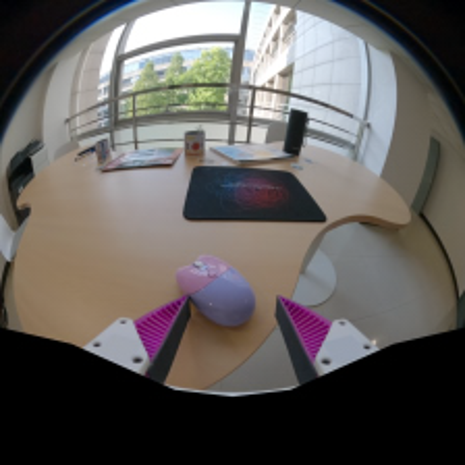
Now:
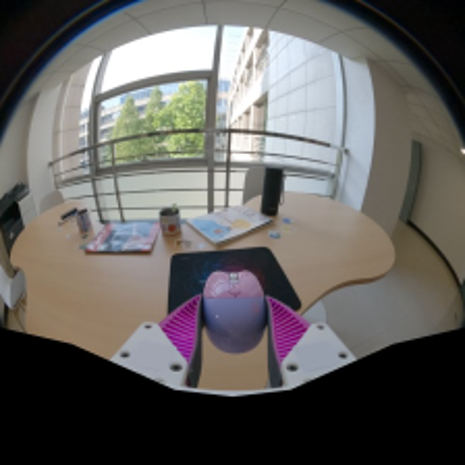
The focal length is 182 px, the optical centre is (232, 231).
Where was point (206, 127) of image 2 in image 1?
[231, 83]
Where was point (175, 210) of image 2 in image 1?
[200, 132]
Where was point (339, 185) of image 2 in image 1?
[359, 155]
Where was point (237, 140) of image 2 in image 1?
[261, 98]
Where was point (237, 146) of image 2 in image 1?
[261, 104]
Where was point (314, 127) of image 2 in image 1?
[338, 99]
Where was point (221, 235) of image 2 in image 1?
[244, 157]
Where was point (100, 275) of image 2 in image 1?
[115, 183]
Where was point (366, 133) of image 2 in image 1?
[387, 113]
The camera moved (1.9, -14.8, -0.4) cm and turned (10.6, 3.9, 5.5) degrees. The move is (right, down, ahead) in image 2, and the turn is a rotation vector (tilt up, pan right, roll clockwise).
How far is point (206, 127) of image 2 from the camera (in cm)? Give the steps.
Match in image 1: (231, 83)
Lens distortion: too large to triangulate
Depth ≈ 160.2 cm
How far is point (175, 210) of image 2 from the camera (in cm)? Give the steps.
Match in image 1: (200, 132)
Lens distortion: too large to triangulate
Depth ≈ 57.6 cm
